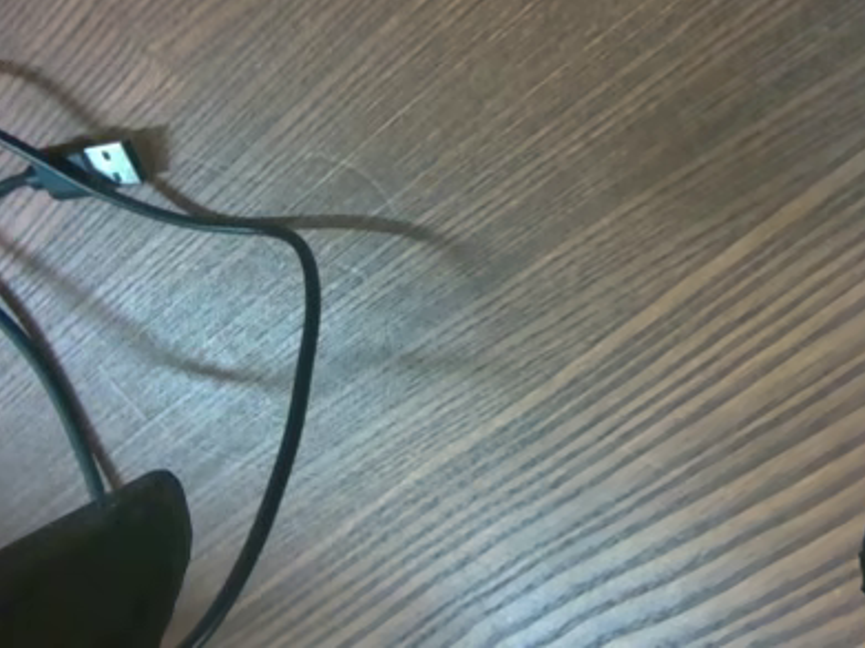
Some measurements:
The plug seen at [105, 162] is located 6.4 inches from the end effector's fingertips.
